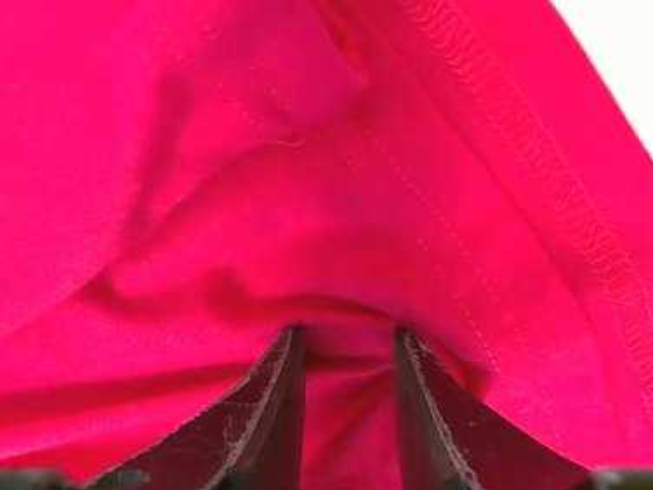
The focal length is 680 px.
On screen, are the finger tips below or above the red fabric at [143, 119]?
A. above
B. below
B
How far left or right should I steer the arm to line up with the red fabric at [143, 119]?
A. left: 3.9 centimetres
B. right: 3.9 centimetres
A
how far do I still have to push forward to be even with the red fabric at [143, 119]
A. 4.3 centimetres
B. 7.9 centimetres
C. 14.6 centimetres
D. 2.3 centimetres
D
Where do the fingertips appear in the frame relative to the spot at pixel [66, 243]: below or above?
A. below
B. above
A
